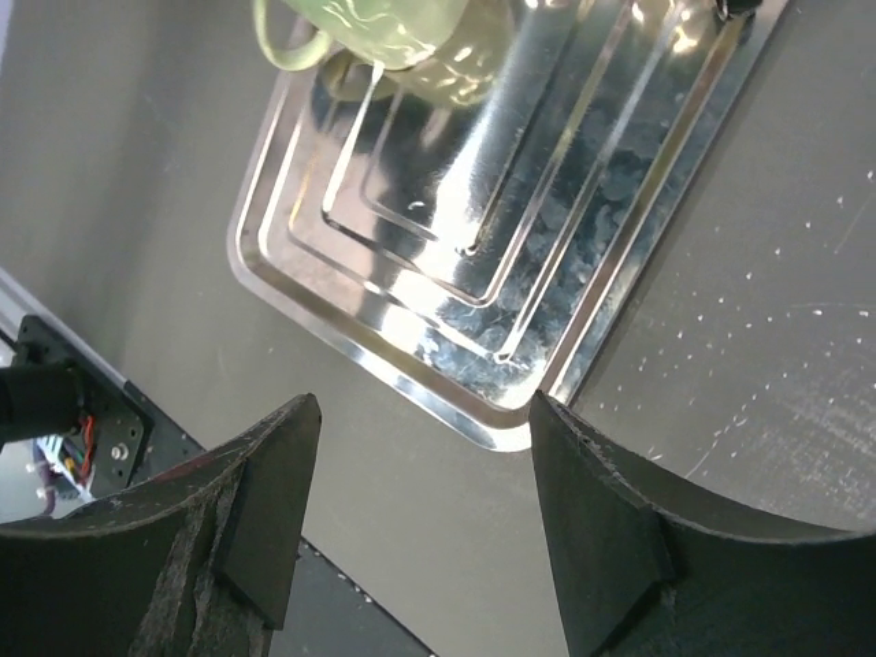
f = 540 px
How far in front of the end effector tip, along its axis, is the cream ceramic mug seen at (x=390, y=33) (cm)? 22.1 centimetres.
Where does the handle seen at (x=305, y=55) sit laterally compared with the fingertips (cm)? Maybe 7.7 centimetres to the left.
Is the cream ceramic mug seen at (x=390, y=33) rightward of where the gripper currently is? No.
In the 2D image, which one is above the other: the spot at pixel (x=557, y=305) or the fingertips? In the 2D image, the spot at pixel (x=557, y=305) is above the fingertips.
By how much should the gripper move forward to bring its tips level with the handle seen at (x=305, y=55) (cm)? 26.3 centimetres from the fingertips.
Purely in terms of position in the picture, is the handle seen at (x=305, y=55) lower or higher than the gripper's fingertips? The handle seen at (x=305, y=55) is higher in the picture.
